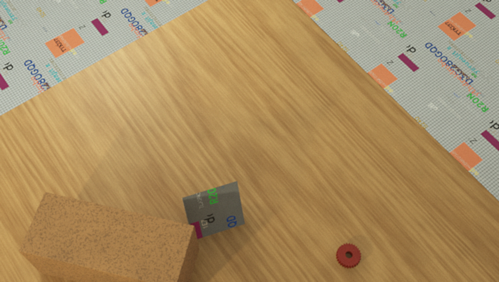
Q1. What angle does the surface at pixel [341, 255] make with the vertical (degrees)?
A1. 89

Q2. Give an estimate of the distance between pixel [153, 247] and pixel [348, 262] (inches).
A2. 11.6

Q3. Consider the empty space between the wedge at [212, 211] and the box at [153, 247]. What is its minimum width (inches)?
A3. 0.5

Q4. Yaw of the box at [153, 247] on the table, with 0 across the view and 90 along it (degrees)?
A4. 13

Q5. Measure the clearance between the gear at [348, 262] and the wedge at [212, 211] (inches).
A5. 5.8

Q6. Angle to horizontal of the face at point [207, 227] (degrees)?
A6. 69

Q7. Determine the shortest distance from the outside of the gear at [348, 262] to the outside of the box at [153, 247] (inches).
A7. 8.3

